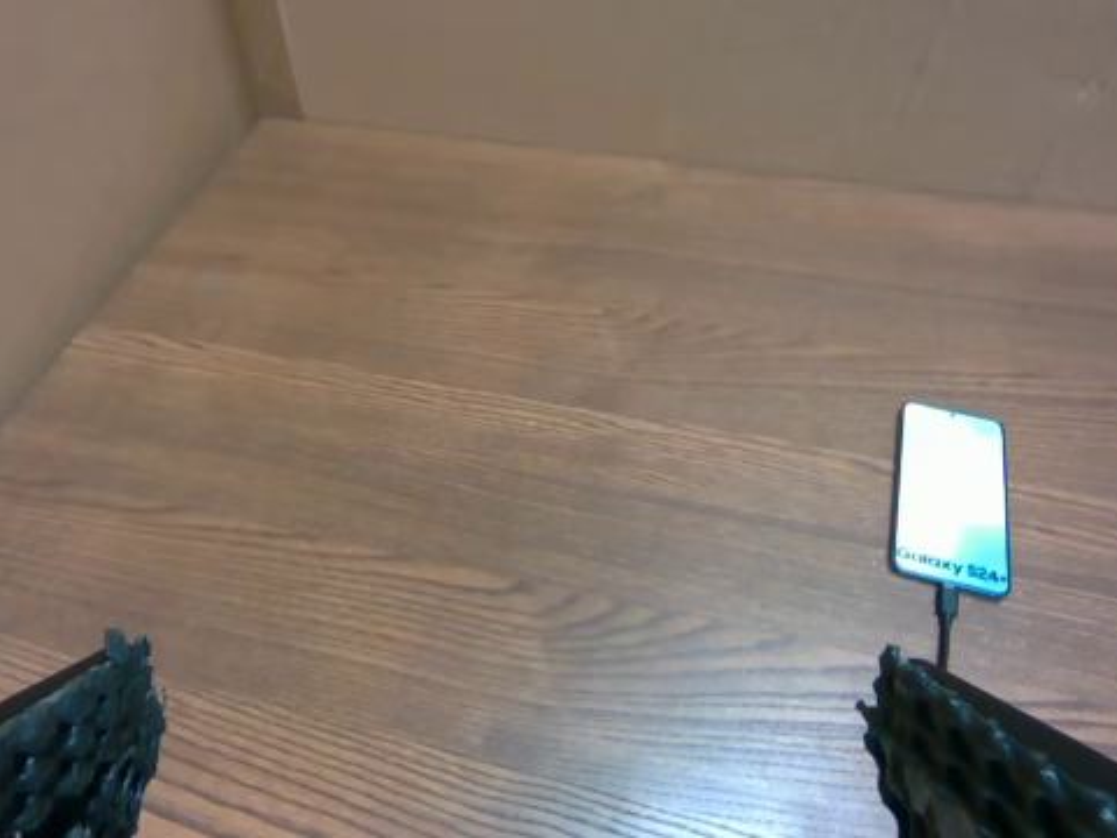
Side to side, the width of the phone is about 0.078 meters.
